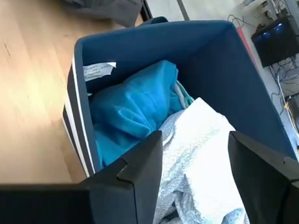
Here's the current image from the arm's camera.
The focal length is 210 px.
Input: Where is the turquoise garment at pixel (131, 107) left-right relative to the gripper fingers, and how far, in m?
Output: 0.068 left
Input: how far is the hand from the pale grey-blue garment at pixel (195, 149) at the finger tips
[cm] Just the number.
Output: 12.7
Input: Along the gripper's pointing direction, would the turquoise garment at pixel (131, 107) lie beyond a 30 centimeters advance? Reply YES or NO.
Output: NO
